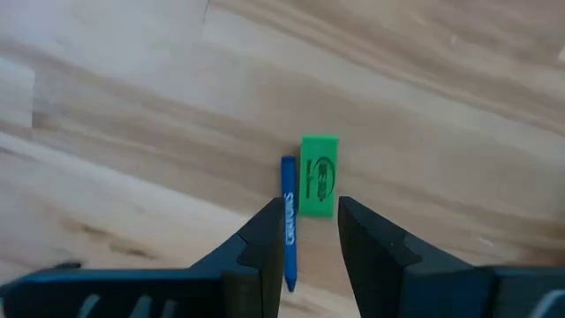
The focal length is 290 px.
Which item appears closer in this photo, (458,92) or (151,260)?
(458,92)

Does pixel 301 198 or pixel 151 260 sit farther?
pixel 151 260

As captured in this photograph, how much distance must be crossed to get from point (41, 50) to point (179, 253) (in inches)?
5.57

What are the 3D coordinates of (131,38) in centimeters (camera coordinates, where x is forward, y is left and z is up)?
(15.3, 8.4, 6.5)

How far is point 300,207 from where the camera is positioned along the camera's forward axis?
0.529 ft

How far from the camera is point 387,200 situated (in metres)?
0.165

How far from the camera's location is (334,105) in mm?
153

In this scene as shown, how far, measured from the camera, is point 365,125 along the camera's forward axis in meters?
0.155

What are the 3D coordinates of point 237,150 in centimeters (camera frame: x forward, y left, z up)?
(16.4, 2.9, 0.6)

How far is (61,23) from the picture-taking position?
0.154 meters

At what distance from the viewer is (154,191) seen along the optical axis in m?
0.176

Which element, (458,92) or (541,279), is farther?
(458,92)

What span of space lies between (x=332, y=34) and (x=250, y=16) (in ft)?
0.140

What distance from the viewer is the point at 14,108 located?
0.169 m

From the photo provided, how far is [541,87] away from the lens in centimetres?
14.2

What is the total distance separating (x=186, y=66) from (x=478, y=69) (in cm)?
15.1

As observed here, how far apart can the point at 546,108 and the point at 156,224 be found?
0.749 feet

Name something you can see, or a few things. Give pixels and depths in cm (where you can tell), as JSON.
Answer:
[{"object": "blue crayon", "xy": [289, 220]}, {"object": "green eraser", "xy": [319, 175], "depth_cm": 15.6}]
